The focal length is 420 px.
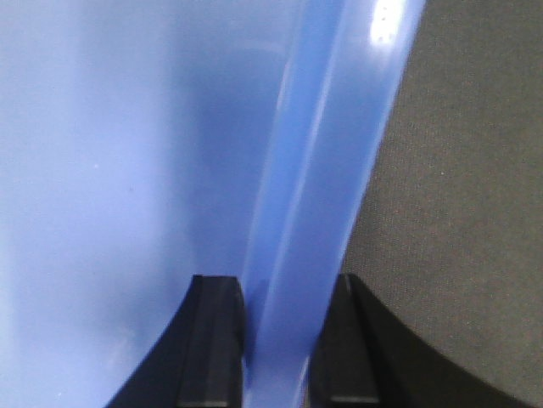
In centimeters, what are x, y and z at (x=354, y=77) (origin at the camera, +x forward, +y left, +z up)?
(7.9, -1.6, 2.1)

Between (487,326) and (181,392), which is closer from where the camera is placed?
(181,392)

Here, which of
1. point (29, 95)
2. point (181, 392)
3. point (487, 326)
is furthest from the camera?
point (487, 326)

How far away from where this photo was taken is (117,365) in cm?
14.5

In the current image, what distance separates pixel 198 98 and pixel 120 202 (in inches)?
1.66

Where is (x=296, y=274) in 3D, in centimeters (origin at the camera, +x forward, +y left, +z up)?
(8.8, -0.5, -1.8)

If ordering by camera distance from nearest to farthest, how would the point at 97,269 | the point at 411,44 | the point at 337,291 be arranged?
the point at 337,291
the point at 97,269
the point at 411,44

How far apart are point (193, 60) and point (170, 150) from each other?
1.10 inches

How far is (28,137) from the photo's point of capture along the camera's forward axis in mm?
121

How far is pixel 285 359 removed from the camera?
0.092 m

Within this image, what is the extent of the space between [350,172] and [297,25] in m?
0.051

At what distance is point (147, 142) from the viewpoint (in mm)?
130

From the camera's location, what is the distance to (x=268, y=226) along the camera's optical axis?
126mm

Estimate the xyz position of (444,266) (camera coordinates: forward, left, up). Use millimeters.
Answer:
(268, -110, -48)

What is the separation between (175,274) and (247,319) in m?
0.046

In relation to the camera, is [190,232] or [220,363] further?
[190,232]

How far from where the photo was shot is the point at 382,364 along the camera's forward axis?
0.236 feet

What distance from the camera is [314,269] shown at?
0.290 feet

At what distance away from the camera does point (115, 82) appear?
0.389ft

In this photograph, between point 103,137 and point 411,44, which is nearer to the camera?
point 103,137

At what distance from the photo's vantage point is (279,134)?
4.86 inches

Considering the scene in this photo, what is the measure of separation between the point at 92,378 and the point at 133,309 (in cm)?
2.8

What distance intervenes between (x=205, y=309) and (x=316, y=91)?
2.23 inches
